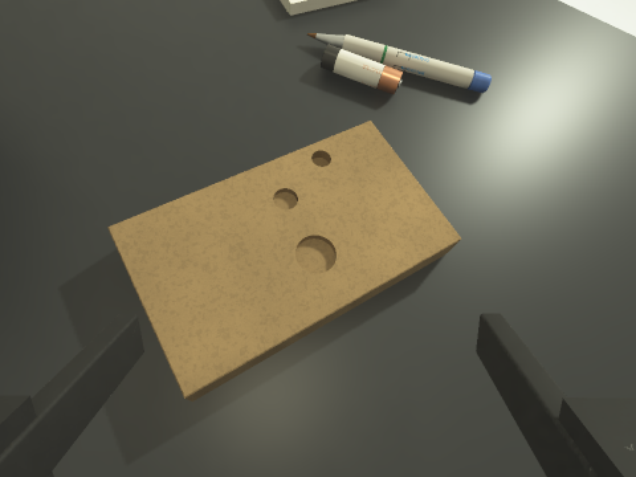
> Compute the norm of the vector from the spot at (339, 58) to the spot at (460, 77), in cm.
8
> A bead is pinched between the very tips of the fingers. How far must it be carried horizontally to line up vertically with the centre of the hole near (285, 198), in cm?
7
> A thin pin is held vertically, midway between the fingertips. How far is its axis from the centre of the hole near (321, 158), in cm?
10
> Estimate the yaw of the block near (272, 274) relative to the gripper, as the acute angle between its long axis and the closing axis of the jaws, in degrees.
32
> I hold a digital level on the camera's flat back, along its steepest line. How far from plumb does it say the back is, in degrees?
64
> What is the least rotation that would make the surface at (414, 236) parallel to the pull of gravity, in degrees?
90
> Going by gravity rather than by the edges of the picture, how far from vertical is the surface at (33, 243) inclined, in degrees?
90
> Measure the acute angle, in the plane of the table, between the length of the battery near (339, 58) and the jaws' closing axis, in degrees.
20
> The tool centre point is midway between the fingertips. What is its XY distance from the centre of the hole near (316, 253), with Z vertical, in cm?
4
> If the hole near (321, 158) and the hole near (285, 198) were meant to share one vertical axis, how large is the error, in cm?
3
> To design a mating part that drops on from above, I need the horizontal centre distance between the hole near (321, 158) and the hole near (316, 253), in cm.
5
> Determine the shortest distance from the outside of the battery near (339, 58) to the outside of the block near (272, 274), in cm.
4
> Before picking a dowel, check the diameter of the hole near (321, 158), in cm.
1
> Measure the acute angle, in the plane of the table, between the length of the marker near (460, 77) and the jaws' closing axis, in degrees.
13
